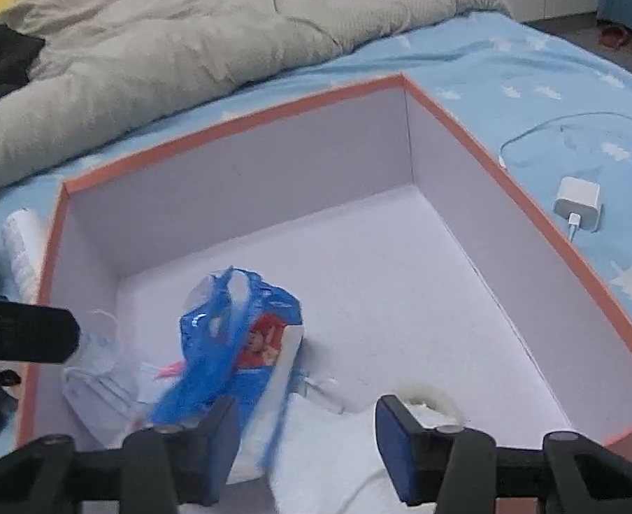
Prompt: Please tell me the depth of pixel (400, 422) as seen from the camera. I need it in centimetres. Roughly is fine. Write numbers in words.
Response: Eleven centimetres.

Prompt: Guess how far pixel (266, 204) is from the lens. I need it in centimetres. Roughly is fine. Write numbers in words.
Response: Forty-six centimetres.

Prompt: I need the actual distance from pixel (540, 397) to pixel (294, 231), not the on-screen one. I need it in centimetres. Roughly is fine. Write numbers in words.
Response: Twenty-six centimetres.

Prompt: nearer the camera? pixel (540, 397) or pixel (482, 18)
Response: Pixel (540, 397).

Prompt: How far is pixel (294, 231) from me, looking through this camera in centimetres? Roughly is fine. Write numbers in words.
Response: Forty-seven centimetres.

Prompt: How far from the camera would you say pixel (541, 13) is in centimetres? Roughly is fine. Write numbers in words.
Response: One hundred eighty-two centimetres.

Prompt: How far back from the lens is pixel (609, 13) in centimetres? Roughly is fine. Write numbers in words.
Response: One hundred eighty-four centimetres.

